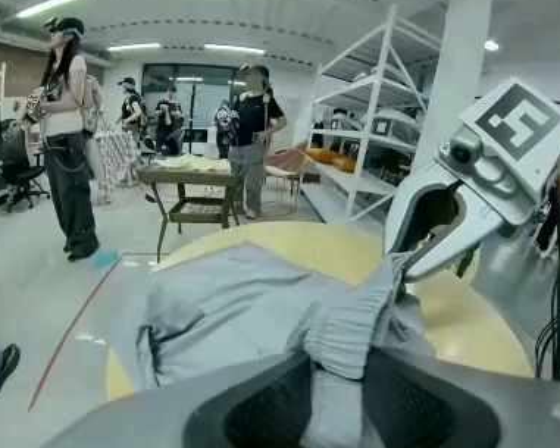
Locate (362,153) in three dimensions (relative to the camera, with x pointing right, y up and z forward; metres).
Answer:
(0.585, 0.530, 1.518)

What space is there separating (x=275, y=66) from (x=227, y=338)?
6.351m

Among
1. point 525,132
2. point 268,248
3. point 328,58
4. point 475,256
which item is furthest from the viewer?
point 328,58

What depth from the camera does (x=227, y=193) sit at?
1.390m

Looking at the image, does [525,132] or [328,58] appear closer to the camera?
[525,132]

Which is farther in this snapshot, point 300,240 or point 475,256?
point 475,256

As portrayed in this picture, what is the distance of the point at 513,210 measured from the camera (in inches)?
4.49

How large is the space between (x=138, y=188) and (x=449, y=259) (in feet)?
12.064

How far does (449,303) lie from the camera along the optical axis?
29.8 cm

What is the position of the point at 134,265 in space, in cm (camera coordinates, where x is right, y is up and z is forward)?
(-106.0, -27.5, 151.3)

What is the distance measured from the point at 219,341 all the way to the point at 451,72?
195.1 centimetres

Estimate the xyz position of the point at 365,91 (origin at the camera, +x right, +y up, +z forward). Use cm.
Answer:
(71.6, 122.2, 176.3)

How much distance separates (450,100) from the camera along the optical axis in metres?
1.177

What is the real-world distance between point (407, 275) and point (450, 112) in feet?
5.668

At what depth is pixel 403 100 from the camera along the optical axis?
5.561ft

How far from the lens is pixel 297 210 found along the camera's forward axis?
285.4 cm

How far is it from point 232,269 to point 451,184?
31.1 centimetres

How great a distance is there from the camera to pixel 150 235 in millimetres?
1924

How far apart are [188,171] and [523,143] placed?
4.641ft

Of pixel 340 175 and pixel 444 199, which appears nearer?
pixel 444 199

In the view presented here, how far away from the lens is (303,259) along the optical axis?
0.401m

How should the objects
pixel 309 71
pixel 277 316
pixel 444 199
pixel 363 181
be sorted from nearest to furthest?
pixel 444 199 → pixel 277 316 → pixel 363 181 → pixel 309 71

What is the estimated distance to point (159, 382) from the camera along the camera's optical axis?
0.171m
